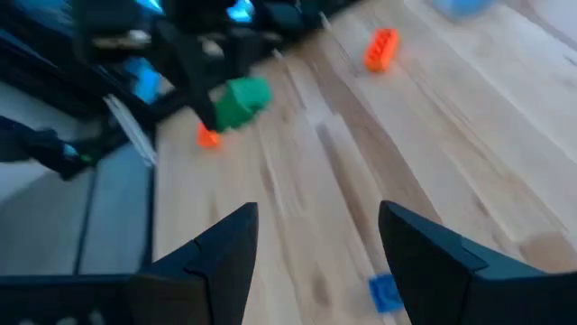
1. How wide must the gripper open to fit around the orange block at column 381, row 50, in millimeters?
About 40 mm
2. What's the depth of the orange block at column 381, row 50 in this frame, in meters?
About 0.438 m
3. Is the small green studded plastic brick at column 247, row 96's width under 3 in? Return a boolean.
True
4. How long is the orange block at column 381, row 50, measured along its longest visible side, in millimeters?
About 72 mm
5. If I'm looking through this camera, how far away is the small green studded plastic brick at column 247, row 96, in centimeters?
About 23.5 cm
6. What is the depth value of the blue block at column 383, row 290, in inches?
About 11.2 in
